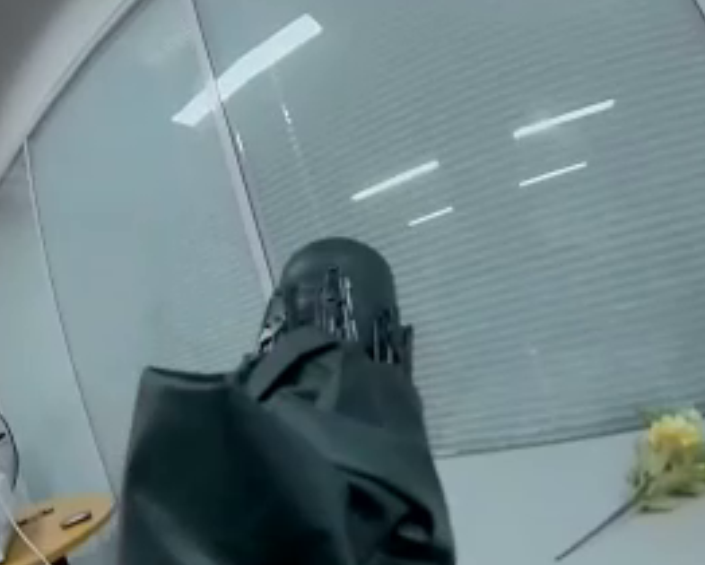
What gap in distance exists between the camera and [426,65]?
88.7 cm

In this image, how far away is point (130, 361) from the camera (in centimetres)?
129.4

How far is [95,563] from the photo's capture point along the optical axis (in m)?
1.560

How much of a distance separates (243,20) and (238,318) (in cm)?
85.0

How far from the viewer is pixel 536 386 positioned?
2.568 feet

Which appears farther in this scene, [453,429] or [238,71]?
[238,71]

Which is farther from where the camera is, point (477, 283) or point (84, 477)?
point (84, 477)

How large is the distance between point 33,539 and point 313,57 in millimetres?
1572

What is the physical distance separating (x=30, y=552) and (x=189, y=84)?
1428 mm

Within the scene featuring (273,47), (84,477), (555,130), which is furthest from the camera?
(84,477)

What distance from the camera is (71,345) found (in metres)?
1.472

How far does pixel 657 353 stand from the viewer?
2.265 feet

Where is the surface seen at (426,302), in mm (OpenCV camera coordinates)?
(160, 41, 886)

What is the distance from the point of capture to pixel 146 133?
1243 mm

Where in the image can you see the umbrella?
(291,507)

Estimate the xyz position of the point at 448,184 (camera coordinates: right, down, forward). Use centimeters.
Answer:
(19.9, -20.8, 87.0)

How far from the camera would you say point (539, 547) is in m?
0.420

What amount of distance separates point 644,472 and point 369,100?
0.888 meters
